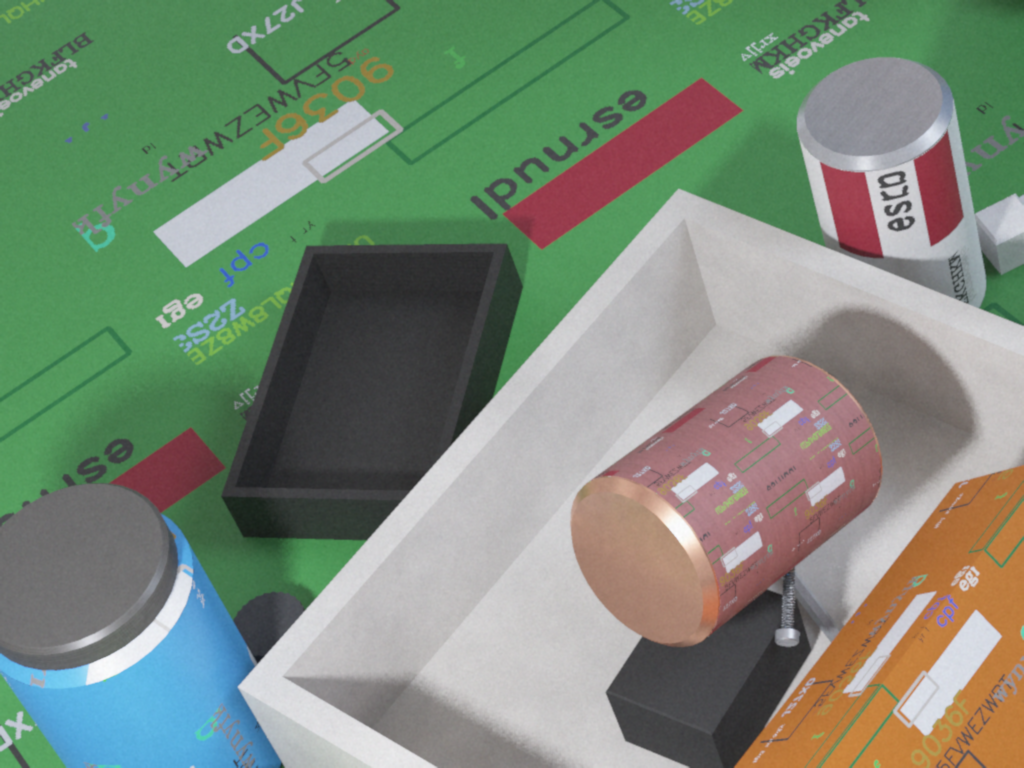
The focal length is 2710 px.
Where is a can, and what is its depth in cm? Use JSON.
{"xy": [893, 174], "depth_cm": 112.0}
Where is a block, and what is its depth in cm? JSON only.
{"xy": [1002, 233], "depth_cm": 120.6}
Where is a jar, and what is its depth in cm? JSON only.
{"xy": [122, 637], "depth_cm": 103.4}
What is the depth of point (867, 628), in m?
1.034
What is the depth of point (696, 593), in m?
1.009
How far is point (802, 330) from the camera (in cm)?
119.3
